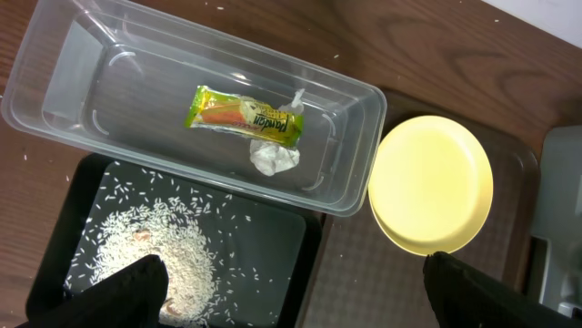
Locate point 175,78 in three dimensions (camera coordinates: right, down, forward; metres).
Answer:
(-0.143, -0.105, 0.359)

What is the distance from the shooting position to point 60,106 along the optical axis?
12.22 inches

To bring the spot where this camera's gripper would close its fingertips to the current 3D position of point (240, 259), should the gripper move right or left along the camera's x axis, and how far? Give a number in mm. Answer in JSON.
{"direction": "left", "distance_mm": 64}

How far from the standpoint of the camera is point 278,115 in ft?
1.08

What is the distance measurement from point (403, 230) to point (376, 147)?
165 millimetres

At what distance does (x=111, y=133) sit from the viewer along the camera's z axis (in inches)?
13.55

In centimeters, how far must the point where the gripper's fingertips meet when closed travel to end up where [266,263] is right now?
29.0

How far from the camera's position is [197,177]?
29.9 cm

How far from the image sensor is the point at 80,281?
1.086 ft

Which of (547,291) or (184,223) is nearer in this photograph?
(184,223)

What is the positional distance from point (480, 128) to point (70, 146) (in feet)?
1.78

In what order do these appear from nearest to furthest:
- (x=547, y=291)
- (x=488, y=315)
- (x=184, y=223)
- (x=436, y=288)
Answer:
(x=488, y=315) → (x=436, y=288) → (x=184, y=223) → (x=547, y=291)

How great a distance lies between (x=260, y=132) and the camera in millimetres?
329

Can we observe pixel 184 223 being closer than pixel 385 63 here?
Yes

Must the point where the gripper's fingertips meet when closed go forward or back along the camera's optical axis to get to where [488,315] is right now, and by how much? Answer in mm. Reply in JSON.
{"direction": "back", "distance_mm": 28}

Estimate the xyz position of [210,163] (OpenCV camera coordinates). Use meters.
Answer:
(-0.101, -0.002, 0.361)

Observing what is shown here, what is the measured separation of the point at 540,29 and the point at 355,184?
437 mm

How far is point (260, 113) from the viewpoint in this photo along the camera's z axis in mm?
334

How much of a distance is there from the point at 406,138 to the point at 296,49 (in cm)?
19.1

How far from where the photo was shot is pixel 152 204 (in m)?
0.35

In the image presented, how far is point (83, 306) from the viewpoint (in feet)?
0.20

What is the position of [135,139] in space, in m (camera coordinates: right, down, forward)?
(-0.187, -0.030, 0.348)

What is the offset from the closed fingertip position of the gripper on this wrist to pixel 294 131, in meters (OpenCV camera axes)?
(0.002, -0.070, 0.233)

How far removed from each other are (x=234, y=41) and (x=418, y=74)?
0.27 meters

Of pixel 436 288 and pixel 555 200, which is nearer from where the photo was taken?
pixel 436 288

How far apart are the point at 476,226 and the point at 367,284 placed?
171 millimetres

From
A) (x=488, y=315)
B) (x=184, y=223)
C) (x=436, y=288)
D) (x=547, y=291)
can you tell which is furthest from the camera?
(x=547, y=291)
